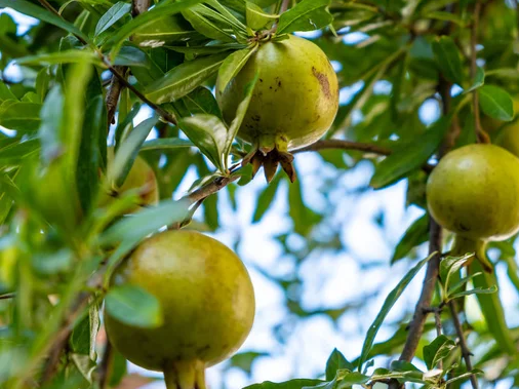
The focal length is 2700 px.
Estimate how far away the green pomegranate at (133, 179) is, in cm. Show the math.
Edges: (108, 147), (157, 203)
True span ≈ 4.5 cm
Apparent span = √((157 - 108)² + (203 - 147)²) = 74 px
Depth = focal length × true span / apparent span = 2700 × 4.5 / 74 = 164.2 cm
